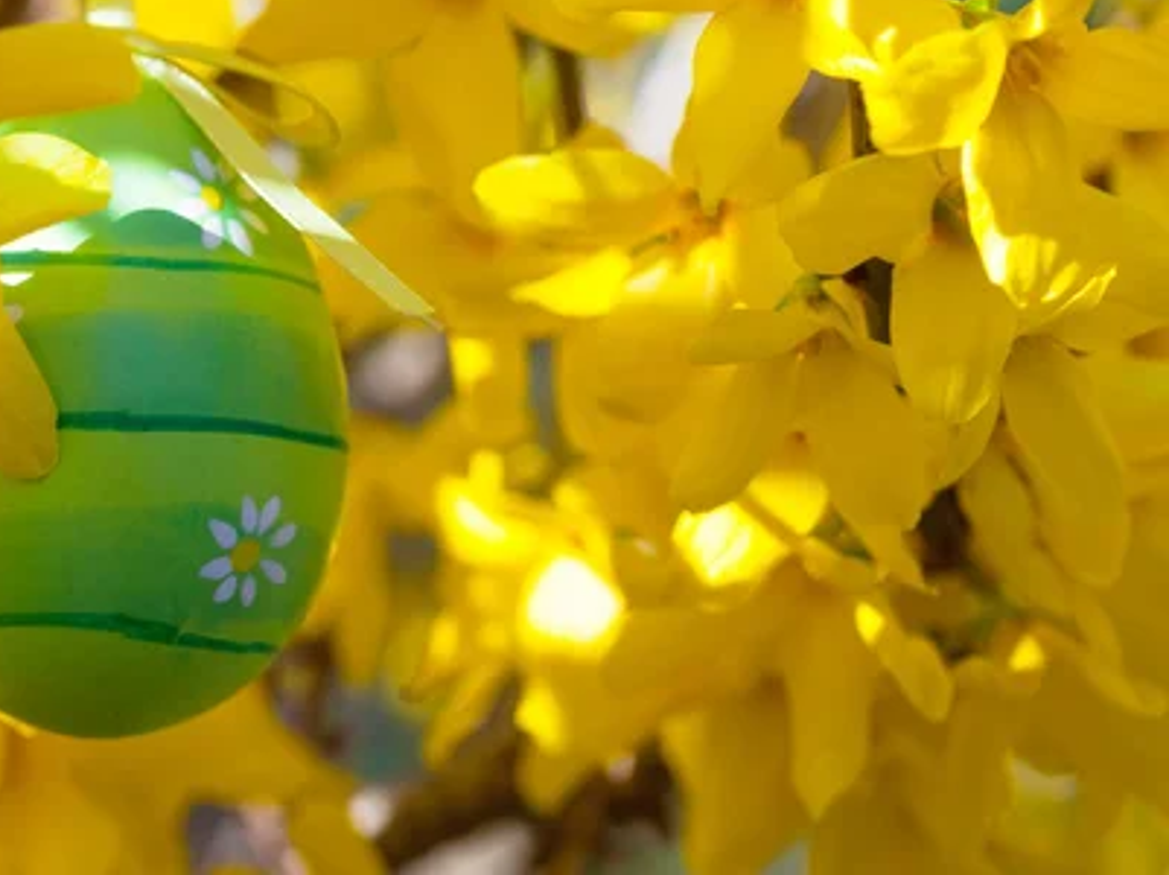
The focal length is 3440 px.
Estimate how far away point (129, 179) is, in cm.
30.4
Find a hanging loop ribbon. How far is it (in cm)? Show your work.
Location: (281, 188)
Edge pixels: (144, 53), (438, 325)
Size in pixels = sqrt((438 - 144)^2 + (325 - 53)^2) = 401 px
Physical size ≈ 3.6 cm
Depth = focal length * physical size / size in pixels = 3440 * 3.6 / 401 = 30.9 cm
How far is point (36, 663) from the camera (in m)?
0.298
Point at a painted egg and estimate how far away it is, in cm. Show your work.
Location: (138, 453)
Edge pixels: (45, 727), (220, 156)
Size in pixels = sqrt((220 - 45)^2 + (727 - 156)^2) = 597 px
Physical size ≈ 5.2 cm
Depth = focal length * physical size / size in pixels = 3440 * 5.2 / 597 = 30.0 cm
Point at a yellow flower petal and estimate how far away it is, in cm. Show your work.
Location: (1068, 459)
Edge pixels: (1030, 339), (1106, 584)
Size in pixels = sqrt((1106 - 1030)^2 + (584 - 339)^2) = 257 px
Physical size ≈ 2.3 cm
Depth = focal length * physical size / size in pixels = 3440 * 2.3 / 257 = 30.8 cm
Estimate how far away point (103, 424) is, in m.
0.295
